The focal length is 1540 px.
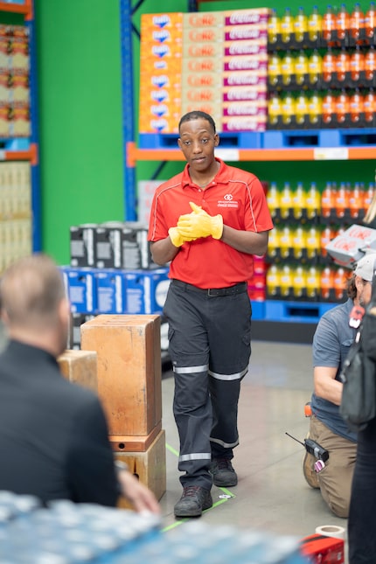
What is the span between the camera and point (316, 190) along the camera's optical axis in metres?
14.2

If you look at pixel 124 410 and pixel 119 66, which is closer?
pixel 124 410

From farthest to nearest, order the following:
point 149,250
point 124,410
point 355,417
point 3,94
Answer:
point 3,94, point 149,250, point 124,410, point 355,417

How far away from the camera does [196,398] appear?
312 inches

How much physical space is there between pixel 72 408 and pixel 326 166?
11.3 metres

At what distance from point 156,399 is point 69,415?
14.1 feet

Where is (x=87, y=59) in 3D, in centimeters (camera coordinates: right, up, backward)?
(-114, 251, -1728)

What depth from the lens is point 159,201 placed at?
829cm

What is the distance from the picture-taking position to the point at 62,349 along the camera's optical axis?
417 cm

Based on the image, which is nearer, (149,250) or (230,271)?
(230,271)

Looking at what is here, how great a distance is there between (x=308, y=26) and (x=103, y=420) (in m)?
10.1

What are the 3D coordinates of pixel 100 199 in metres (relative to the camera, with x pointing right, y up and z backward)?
(-0.99, 0.93, -17.39)

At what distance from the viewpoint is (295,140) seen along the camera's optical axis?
47.6 feet

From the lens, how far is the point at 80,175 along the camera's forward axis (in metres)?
17.6

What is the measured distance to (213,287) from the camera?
316 inches

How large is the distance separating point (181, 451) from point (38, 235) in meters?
10.3

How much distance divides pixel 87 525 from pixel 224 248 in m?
4.77

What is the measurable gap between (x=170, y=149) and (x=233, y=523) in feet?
24.7

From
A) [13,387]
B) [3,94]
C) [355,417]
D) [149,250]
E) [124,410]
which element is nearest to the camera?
[13,387]

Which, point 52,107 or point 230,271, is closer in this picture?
point 230,271

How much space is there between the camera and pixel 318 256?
555 inches

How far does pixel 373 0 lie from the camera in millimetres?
14514

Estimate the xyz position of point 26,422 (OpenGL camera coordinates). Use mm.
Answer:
(-416, -363, -3960)
